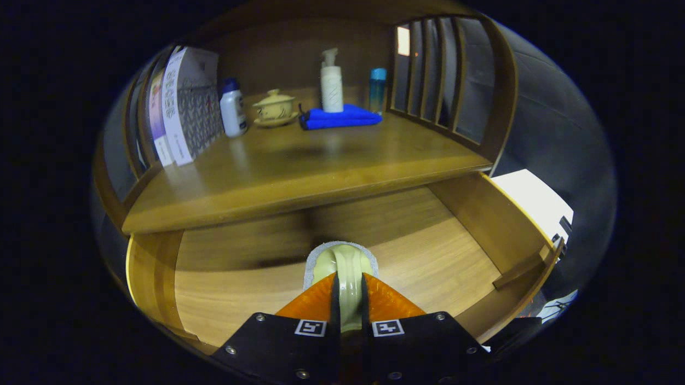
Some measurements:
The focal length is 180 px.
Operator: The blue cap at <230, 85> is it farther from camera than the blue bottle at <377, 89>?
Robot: No
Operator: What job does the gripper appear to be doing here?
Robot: Handling an item in a drawer
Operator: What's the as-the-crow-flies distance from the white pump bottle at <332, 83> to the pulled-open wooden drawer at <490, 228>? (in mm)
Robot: 399mm
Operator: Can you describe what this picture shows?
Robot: A gripper with orange fingers holds a pale green object over an open drawer, below a shelf with books, bottles, a small pot and a blue cloth.
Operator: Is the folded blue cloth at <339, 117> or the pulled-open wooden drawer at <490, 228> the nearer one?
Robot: The pulled-open wooden drawer
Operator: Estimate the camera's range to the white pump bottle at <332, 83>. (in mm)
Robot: 290mm
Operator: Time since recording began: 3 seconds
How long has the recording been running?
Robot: It has been running for 3 seconds.
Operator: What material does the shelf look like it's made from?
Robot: Wood
